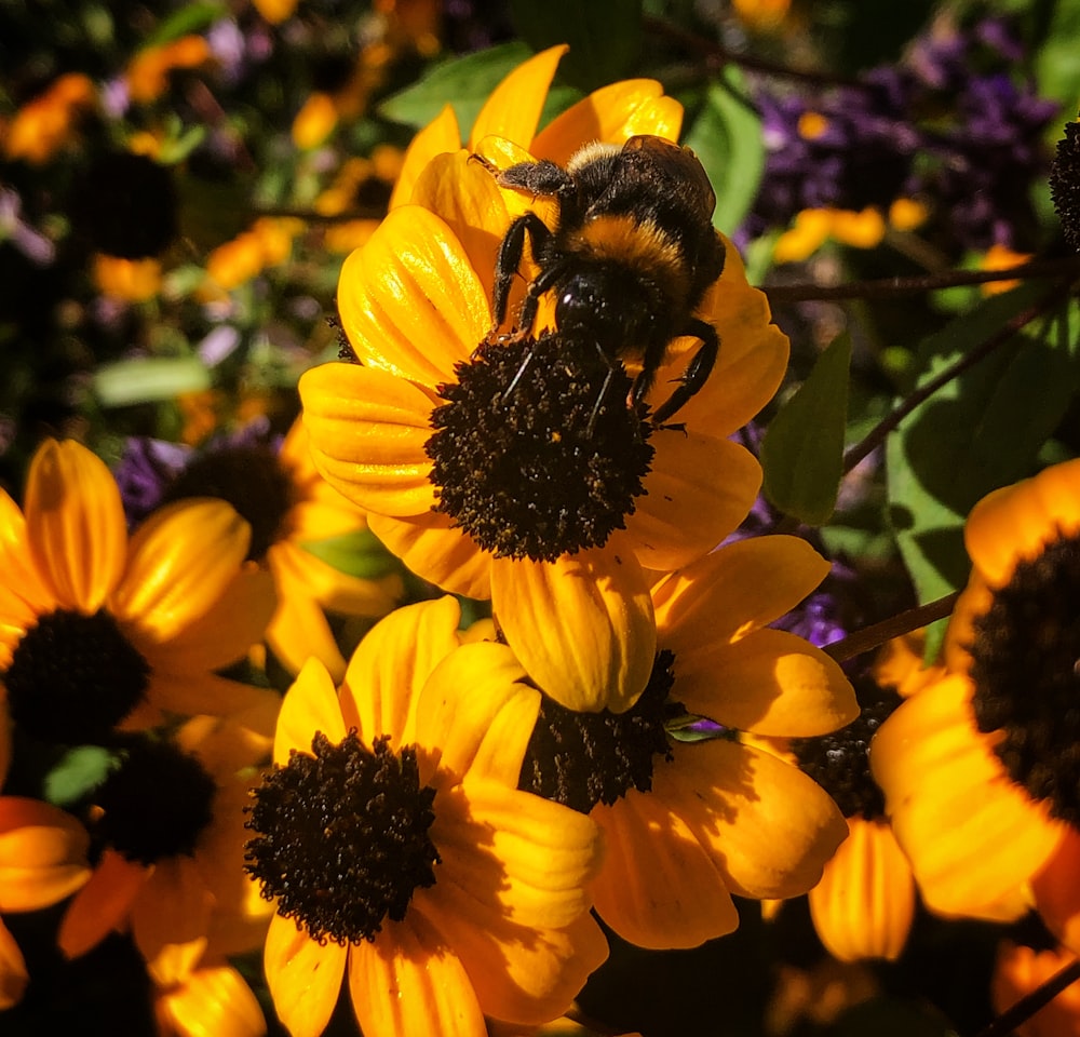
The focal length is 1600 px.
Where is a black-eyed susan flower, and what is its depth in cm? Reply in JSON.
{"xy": [532, 415], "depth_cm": 9.4}
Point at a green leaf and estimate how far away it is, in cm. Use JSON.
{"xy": [809, 441], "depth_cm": 9.9}
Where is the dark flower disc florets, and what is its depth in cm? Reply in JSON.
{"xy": [538, 448], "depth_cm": 9.5}
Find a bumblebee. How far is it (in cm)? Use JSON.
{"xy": [620, 256], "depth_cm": 9.6}
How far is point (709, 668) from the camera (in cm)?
10.0
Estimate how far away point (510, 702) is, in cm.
9.6
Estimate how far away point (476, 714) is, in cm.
9.6
